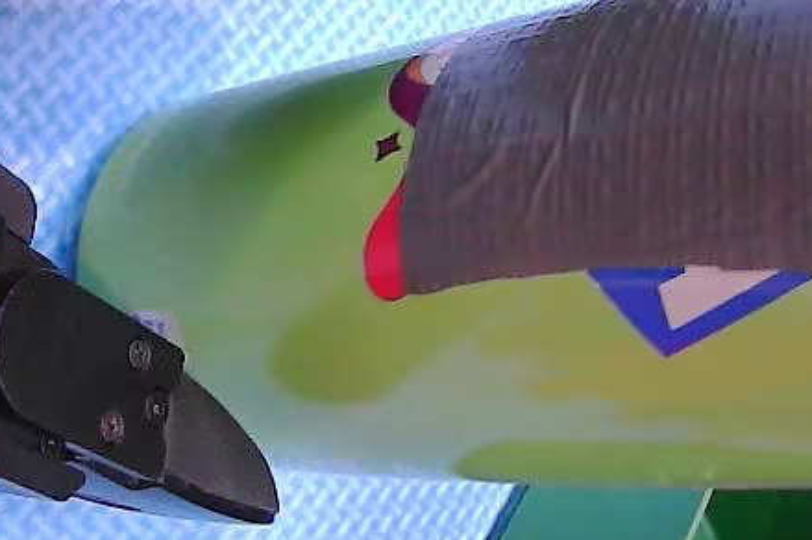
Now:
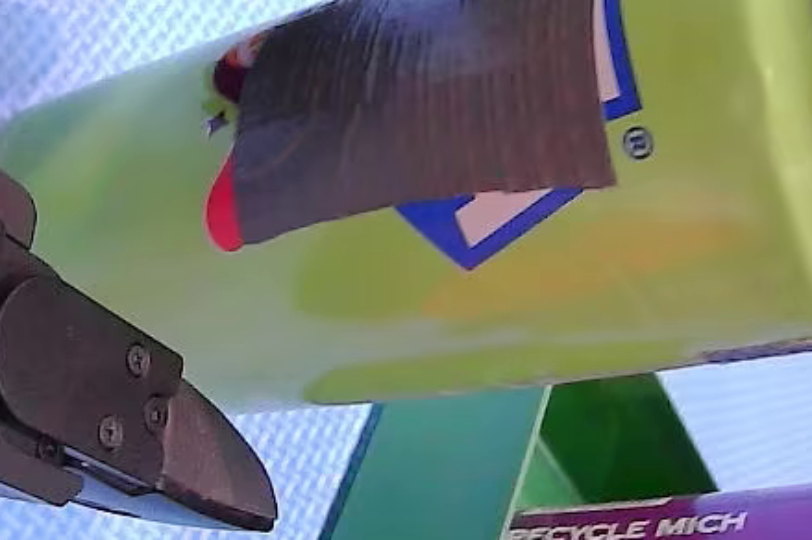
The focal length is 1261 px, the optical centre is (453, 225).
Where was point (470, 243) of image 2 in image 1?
[673, 324]
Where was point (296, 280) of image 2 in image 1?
[464, 341]
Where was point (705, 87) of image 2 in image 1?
out of view
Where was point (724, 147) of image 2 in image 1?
out of view
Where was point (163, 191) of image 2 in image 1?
[319, 219]
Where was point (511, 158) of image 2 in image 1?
[734, 227]
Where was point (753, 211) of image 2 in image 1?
out of view
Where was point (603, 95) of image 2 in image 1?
out of view
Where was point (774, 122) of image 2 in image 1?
out of view
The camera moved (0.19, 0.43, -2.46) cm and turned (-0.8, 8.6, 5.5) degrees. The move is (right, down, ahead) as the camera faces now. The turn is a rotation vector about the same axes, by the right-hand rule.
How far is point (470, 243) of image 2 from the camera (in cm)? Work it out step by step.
Match in image 1: (673, 324)
Lens distortion: small
Without the rotation = (673, 324) rotated by (0.8, -8.6, -5.5) degrees = (489, 293)
Parallax in y = 293 - 243 = 50 px
Pixels from centre = 293 - 225 = 68 px
Depth = (focal length * move down - pixels from centre * move ahead) / parallax = (1261 * 0.43 - 68 * (-2.46)) / 50 = (542.23 - (-167.28)) / 50 = 709.51 / 50 = 14.2 cm
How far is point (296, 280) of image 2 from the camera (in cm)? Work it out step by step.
Match in image 1: (464, 341)
Lens distortion: small
Without the rotation = (464, 341) rotated by (0.8, -8.6, -5.5) degrees = (284, 332)
Parallax in y = 332 - 280 = 52 px
Pixels from centre = 332 - 225 = 107 px
Depth = (focal length * move down - pixels from centre * move ahead) / parallax = (1261 * 0.43 - 107 * (-2.46)) / 52 = (542.23 - (-263.22)) / 52 = 805.45 / 52 = 15.5 cm
